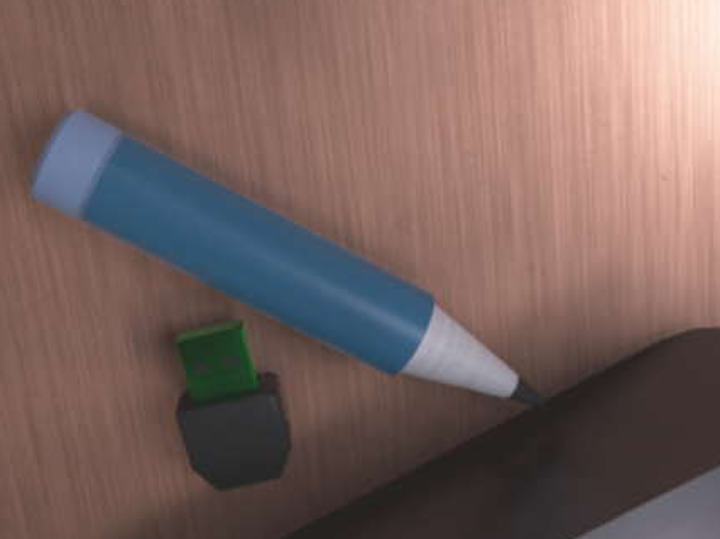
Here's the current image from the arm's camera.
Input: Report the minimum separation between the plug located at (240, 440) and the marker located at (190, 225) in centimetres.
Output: roughly 0.5 cm
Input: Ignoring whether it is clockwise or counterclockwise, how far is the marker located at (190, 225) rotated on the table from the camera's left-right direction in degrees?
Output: roughly 30°
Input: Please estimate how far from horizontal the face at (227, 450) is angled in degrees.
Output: roughly 0°
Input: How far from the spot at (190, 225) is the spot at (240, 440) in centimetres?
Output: roughly 4.1 cm
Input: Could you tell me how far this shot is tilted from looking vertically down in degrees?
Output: roughly 17°
